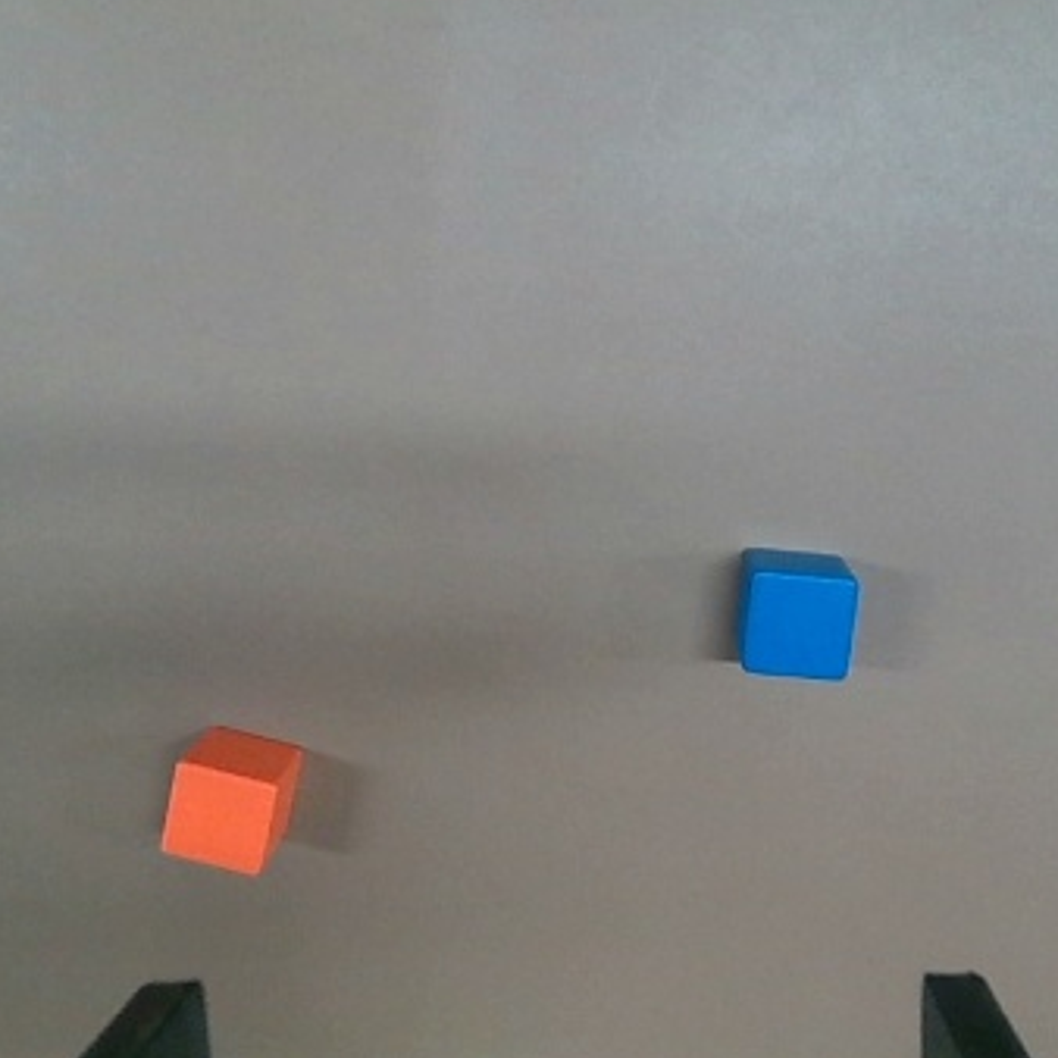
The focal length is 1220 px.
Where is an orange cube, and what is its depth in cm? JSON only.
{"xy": [239, 777], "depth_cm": 57.6}
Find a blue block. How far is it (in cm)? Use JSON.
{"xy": [802, 599], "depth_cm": 55.3}
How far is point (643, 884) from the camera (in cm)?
63.9
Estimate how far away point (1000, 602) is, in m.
0.603
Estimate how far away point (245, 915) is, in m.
0.644
